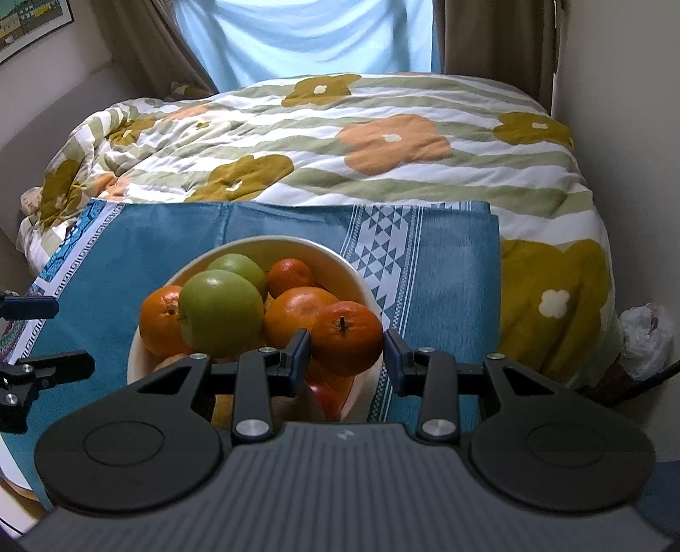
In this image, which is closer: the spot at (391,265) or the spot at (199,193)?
the spot at (391,265)

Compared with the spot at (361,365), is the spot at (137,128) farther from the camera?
yep

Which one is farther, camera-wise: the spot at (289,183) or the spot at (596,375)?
the spot at (289,183)

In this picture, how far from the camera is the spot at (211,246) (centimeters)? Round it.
about 33 cm

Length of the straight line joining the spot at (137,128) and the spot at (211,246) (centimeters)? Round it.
about 123 cm

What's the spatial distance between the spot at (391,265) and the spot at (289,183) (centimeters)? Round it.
about 49 cm

